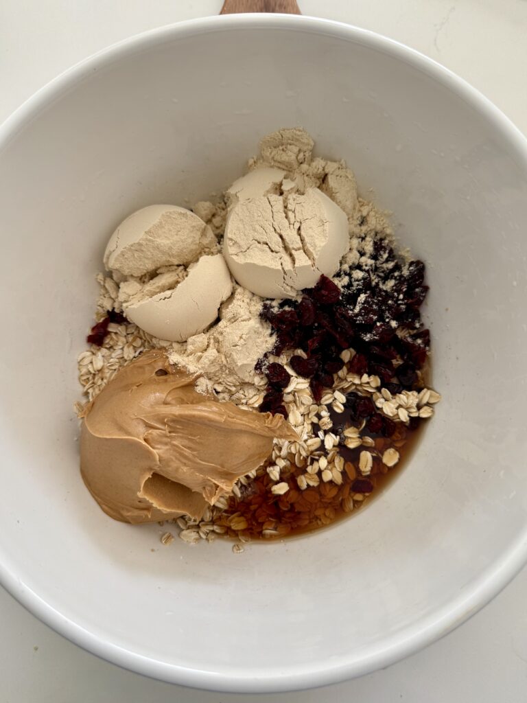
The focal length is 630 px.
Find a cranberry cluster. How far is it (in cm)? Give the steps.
Location: (355, 327)
Edges: (260, 406), (426, 285)
Apparent size = √((426 − 260)² + (406 − 285)²) = 205 px
Real size ≈ 8.6 cm
Distance from the camera = focal length × real size ÷ apparent size = 630 × 8.6 ÷ 205 = 26.4 cm
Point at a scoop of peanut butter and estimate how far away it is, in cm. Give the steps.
Location: (167, 443)
Edges: (81, 447), (296, 436)
Apparent size = √((296 − 81)² + (447 − 436)²) = 215 px
Real size ≈ 8.3 cm
Distance from the camera = focal length × real size ÷ apparent size = 630 × 8.3 ÷ 215 = 24.3 cm
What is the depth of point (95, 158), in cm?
24.2
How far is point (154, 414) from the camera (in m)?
0.238
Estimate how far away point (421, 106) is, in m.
0.230
